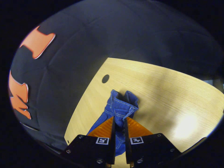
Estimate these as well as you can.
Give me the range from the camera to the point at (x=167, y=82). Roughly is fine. ~17 centimetres
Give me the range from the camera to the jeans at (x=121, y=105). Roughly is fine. ~16 centimetres
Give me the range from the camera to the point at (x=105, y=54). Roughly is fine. ~50 centimetres
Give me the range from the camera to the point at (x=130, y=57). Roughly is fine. ~55 centimetres
